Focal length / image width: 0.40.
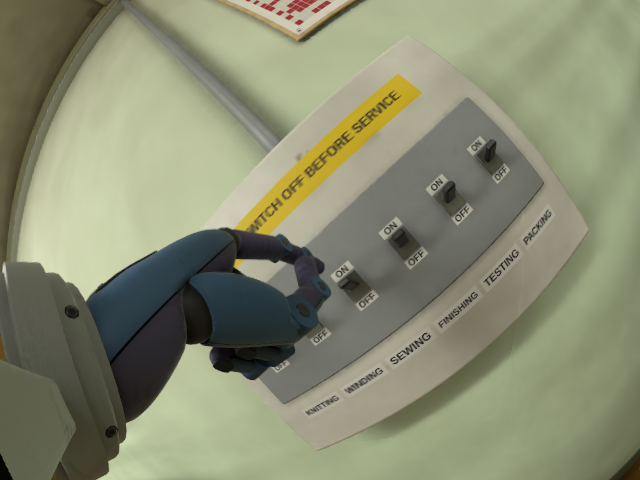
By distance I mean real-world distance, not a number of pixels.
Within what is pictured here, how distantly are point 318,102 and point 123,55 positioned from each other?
2.668ft

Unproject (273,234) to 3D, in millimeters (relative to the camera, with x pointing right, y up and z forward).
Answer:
(-55, 7, 303)

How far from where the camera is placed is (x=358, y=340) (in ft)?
0.903

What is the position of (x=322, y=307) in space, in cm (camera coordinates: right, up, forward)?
(0.3, -7.6, 28.5)

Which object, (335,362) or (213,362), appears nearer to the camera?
(213,362)

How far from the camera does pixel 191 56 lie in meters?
0.402

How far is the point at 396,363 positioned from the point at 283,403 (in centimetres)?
16.2

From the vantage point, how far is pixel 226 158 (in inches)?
16.64

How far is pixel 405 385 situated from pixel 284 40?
0.605m

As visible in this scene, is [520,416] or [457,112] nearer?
[457,112]

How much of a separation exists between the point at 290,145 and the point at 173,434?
30.56 inches

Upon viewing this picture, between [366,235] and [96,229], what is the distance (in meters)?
0.735

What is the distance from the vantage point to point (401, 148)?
0.266m

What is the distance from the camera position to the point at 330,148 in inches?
11.22

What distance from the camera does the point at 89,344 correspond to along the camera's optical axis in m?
0.039

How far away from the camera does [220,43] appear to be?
43.4 centimetres

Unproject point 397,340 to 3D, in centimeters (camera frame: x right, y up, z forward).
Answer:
(8.8, -11.4, 26.9)

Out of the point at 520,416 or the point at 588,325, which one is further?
the point at 520,416

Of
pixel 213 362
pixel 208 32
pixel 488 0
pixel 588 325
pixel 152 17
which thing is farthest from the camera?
pixel 152 17

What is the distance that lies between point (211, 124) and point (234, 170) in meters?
0.120

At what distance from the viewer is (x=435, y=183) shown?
253 mm

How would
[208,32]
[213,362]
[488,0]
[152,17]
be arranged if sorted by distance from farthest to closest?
[152,17]
[208,32]
[488,0]
[213,362]

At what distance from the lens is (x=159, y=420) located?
501 millimetres
